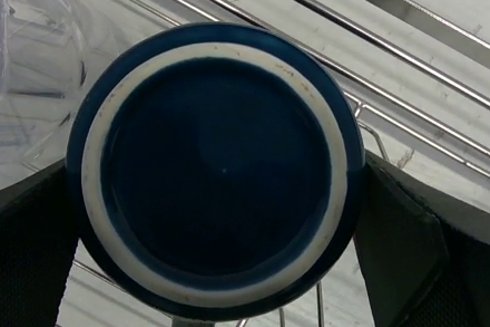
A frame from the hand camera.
open gripper how much for the dark blue mug (mm)? No need to be exact. 79 millimetres
Depth to the dark blue mug, please. Measure in mm. No need to be exact. 118 millimetres
